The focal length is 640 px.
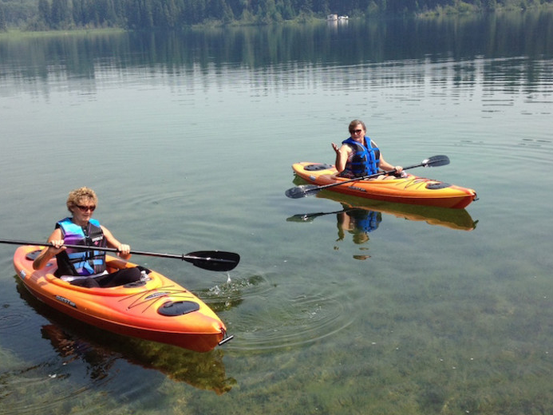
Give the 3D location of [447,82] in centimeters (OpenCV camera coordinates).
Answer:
(681, -498, 2583)

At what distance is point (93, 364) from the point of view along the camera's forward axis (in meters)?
6.47

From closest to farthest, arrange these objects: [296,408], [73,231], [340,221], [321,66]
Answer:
[296,408], [73,231], [340,221], [321,66]

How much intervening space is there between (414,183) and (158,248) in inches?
181

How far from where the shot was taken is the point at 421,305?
7.41 metres

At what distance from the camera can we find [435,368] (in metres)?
6.16

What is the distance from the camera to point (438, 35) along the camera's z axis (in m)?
55.0

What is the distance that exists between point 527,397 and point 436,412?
0.84m

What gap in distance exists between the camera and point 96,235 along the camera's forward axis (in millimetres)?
7239

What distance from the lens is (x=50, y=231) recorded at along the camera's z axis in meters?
10.5

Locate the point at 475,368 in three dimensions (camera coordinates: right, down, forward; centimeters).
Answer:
(189, 152, 612)

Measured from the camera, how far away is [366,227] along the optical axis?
10370mm

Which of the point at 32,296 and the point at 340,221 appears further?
the point at 340,221

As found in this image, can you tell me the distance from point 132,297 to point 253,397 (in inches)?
71.5

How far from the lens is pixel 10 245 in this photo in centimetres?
988

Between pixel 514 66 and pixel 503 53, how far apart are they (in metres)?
6.58

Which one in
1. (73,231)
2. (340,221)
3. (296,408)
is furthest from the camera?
(340,221)

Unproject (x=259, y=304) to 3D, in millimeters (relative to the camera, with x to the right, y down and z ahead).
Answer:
(-195, 1128, 7478)

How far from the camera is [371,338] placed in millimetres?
6714

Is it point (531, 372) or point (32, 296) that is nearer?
point (531, 372)

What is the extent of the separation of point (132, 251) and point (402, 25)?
249ft

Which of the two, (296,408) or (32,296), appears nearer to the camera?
(296,408)

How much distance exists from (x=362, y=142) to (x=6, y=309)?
667 cm
